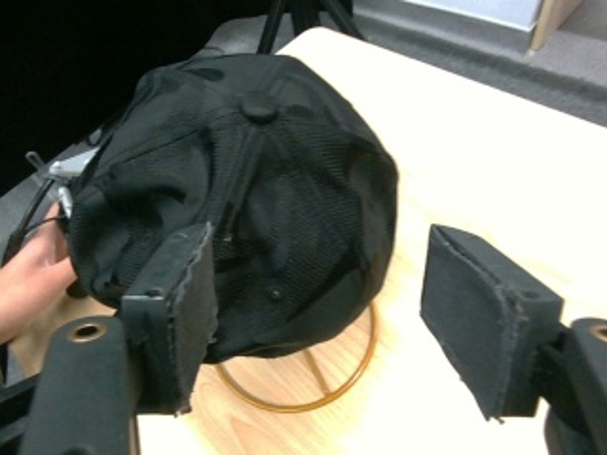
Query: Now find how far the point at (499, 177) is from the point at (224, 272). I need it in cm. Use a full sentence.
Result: In the real scene, the point at (224, 272) and the point at (499, 177) are separated by 37.1 cm, point to point.
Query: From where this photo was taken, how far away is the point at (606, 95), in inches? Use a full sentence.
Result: In camera coordinates, the point at (606, 95) has a depth of 48.7 in.
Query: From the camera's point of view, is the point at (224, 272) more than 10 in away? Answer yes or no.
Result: No.
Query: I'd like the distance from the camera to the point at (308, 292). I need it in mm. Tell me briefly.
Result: The depth of the point at (308, 292) is 179 mm.
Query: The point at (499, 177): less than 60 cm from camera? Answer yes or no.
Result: Yes.
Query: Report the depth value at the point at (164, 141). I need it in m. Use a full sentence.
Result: In camera coordinates, the point at (164, 141) has a depth of 0.168 m.
